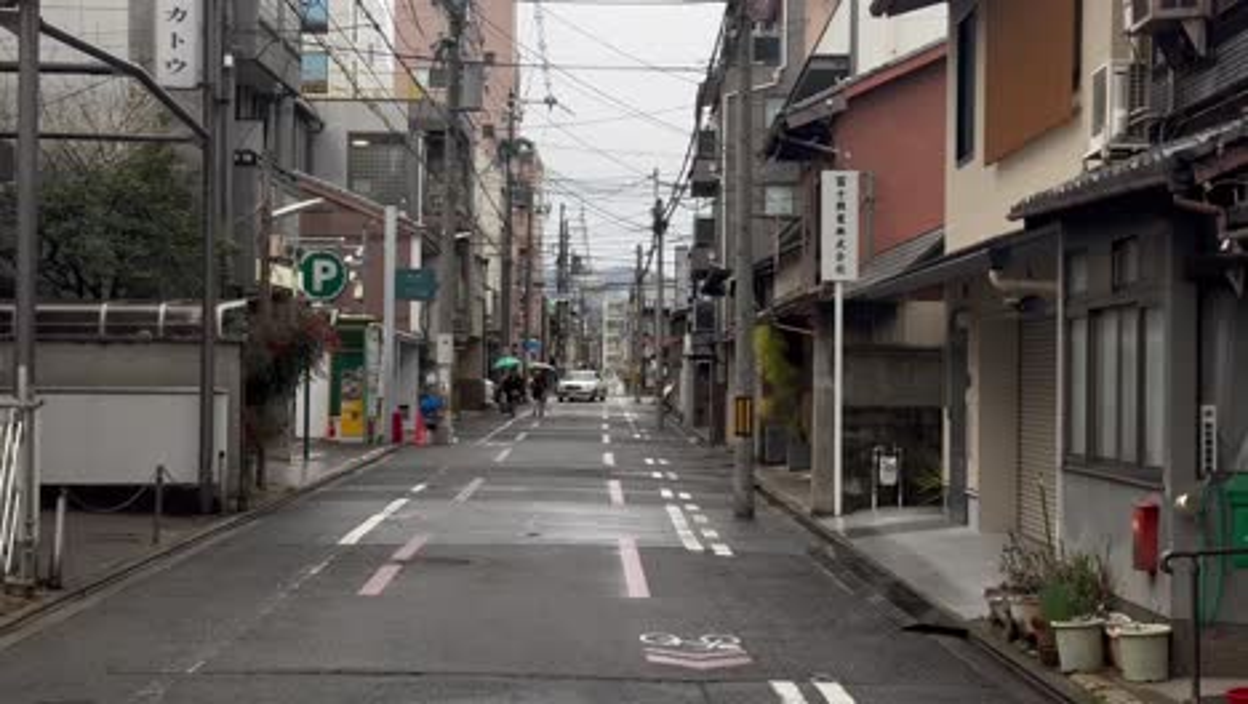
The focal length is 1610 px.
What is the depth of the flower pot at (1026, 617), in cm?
1166.4
